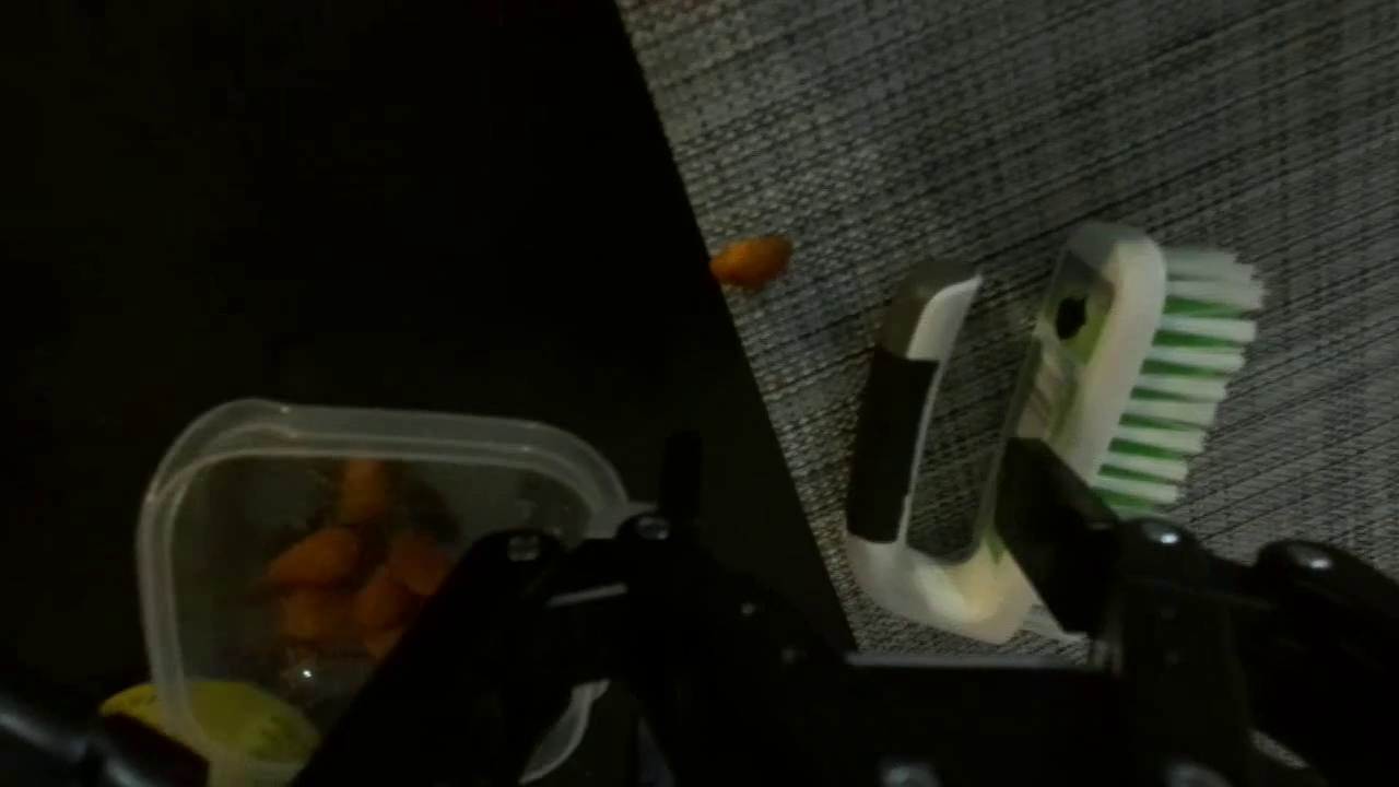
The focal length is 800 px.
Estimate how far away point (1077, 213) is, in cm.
18.4
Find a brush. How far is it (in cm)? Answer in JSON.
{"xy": [1119, 360], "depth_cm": 15.9}
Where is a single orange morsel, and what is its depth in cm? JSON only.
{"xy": [752, 262], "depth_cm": 17.4}
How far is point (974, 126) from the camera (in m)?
0.172
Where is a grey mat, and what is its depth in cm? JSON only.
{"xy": [1236, 120], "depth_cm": 18.1}
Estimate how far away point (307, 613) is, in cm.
18.1
